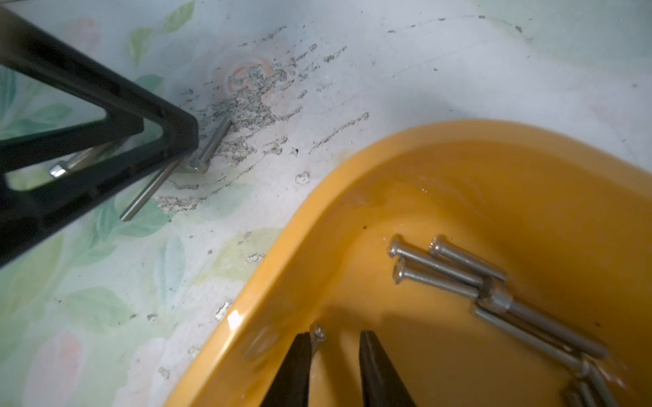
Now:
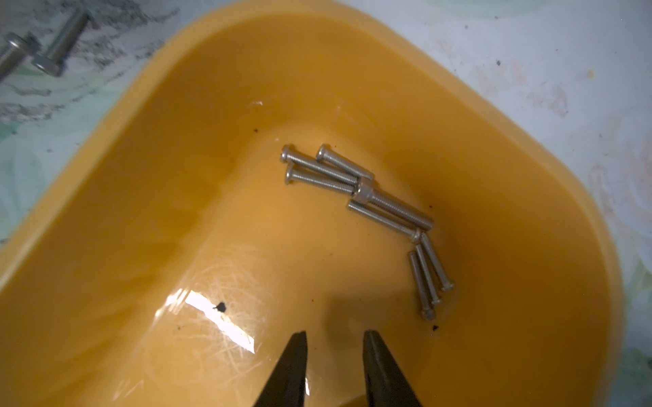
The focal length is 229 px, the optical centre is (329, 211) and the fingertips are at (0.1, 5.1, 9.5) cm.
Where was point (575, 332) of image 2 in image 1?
out of view
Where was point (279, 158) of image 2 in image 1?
[387, 252]
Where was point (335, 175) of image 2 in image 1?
[455, 274]
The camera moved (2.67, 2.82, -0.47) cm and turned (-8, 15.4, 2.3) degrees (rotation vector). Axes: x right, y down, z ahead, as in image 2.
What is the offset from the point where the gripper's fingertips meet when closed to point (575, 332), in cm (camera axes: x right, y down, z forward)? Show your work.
In image 1: out of view, so can't triangulate
Depth by eye ≈ 8.2 cm
Right of the camera ≈ 8.8 cm
Down from the camera ≈ 4.0 cm
From the fingertips = (right, down, depth) − fingertips = (8.8, 4.0, 8.2) − (0.1, 5.1, 9.5) = (8.7, -1.1, -1.3) cm
Between the fingers? no
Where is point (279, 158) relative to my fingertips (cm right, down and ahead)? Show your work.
In image 1: (387, 252)
Lens distortion: small, but non-square pixels can throw off triangulation
Depth by eye ≈ 12.5 cm
Right of the camera ≈ -2.7 cm
Down from the camera ≈ -2.7 cm
From the fingertips = (right, down, depth) − fingertips = (-2.7, -2.7, 12.5) − (0.1, 5.1, 9.5) = (-2.8, -7.8, 3.0) cm
Between the fingers? no
